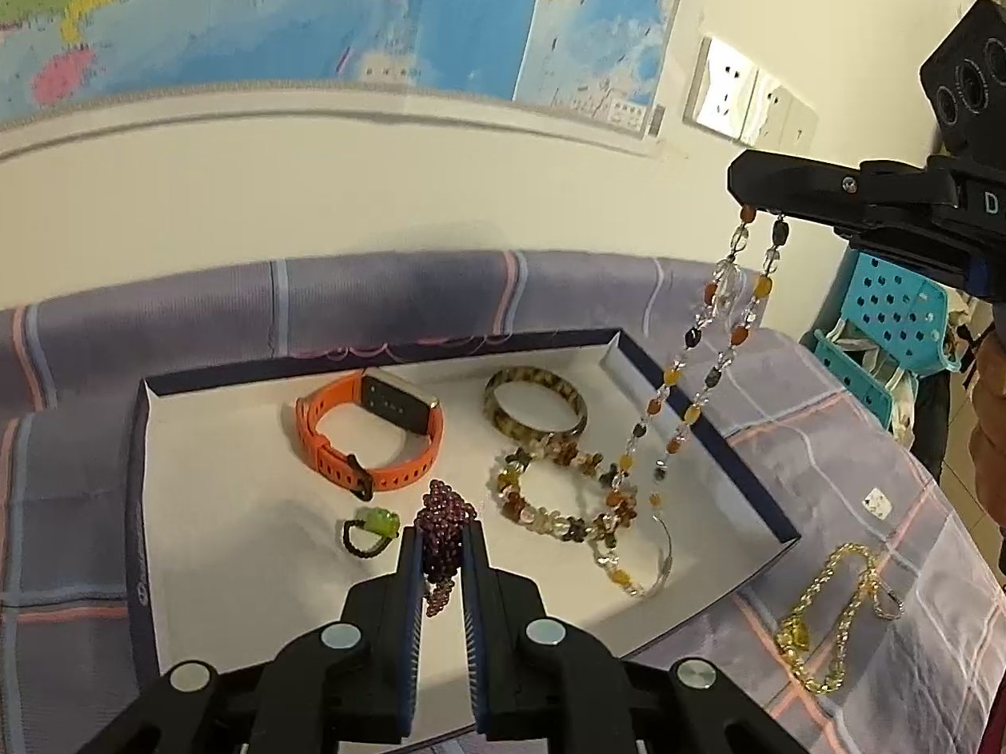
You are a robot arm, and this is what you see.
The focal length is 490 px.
**Question:** Edge to edge, how wide is the orange watch near x=373, y=391?
[A] 68 mm [B] 38 mm [C] 122 mm
**Answer:** A

**Question:** Depth to the orange watch near x=373, y=391, please.
[A] 248 mm [B] 352 mm [C] 174 mm
**Answer:** A

